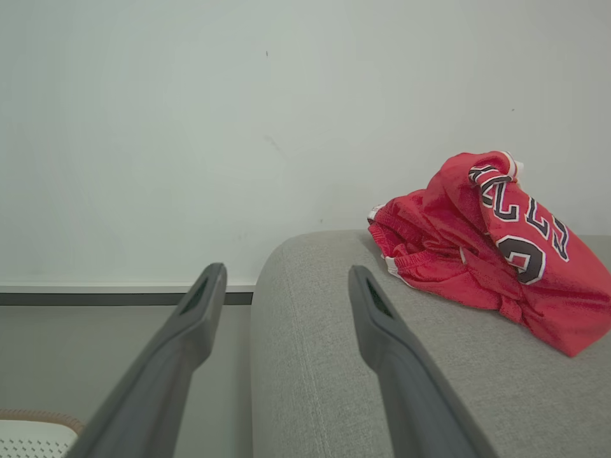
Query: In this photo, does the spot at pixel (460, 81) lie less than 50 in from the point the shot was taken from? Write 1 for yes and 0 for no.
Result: 1
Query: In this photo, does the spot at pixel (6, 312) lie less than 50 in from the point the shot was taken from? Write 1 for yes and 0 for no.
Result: 1
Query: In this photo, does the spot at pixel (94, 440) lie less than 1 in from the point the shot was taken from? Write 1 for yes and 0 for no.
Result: 0
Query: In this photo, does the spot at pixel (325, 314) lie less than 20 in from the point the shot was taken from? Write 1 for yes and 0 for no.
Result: 1
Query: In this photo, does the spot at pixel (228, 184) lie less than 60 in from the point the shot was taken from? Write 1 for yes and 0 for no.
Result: 1
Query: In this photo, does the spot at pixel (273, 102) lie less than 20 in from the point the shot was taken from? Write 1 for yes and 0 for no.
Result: 0
